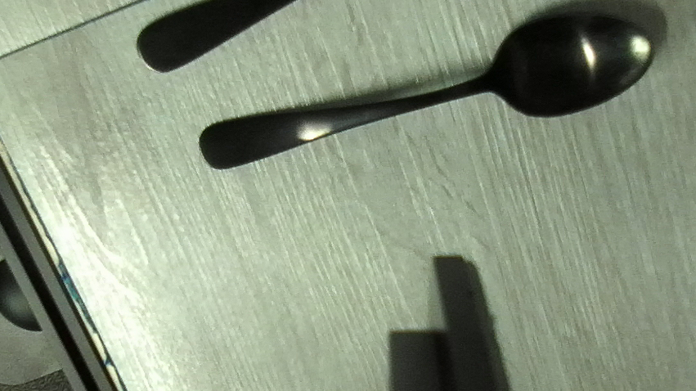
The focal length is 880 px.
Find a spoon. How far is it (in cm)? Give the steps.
Position in the image: (571, 60)
Opposite edges: (199, 137), (652, 46)
Size in pixels = √((652 − 199)² + (137 − 46)²) = 462 px
True size ≈ 19.7 cm
Depth = focal length × true size ÷ size in pixels = 880 × 19.7 ÷ 462 = 37.5 cm
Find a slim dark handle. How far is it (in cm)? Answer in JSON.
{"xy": [244, 139], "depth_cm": 39.1}
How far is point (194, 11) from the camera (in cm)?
37.3
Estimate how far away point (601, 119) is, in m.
0.386
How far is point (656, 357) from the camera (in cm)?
42.5
